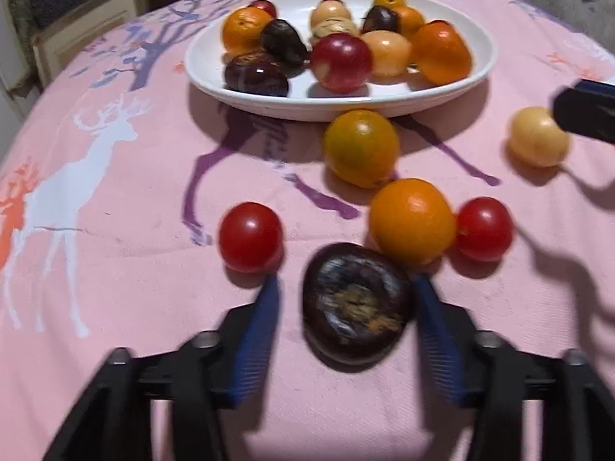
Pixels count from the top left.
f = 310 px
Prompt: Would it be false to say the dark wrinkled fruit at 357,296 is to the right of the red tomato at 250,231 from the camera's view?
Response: no

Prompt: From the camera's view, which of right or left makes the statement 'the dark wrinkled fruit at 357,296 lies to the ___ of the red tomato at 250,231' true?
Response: right

